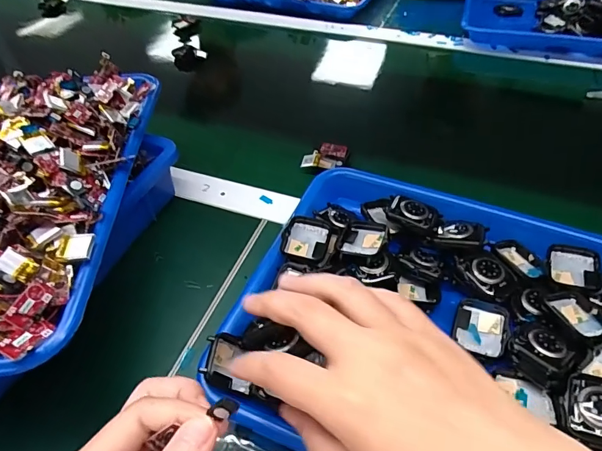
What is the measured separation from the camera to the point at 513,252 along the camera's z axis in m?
0.363

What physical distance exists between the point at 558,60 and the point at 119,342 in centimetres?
69.4

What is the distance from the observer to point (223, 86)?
155.5 centimetres

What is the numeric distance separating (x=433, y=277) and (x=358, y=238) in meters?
0.067

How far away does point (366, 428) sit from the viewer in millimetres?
171

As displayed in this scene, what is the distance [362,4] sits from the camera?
75.7 cm

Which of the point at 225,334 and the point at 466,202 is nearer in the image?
the point at 225,334

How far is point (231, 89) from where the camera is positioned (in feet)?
5.186

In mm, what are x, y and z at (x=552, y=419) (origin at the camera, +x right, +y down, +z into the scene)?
(161, 125, 274)

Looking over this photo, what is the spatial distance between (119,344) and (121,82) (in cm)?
25.1

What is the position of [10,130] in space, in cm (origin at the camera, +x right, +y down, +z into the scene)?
(-22.5, -7.4, 33.0)

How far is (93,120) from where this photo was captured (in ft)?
1.211

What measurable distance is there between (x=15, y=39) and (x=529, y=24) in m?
1.243

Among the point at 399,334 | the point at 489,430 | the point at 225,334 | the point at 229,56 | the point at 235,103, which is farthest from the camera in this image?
the point at 235,103

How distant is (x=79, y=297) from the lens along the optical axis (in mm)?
255

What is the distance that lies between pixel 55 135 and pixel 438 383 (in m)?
0.329

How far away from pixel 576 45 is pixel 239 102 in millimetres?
1228

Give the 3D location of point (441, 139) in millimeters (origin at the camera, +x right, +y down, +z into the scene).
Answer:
(374, -230, 1135)

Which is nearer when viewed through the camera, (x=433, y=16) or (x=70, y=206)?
(x=70, y=206)

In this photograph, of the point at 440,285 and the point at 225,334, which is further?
the point at 440,285

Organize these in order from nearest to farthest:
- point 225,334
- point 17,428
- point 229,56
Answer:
1. point 225,334
2. point 17,428
3. point 229,56

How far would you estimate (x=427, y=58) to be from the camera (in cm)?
113.7

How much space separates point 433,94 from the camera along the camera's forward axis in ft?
3.623
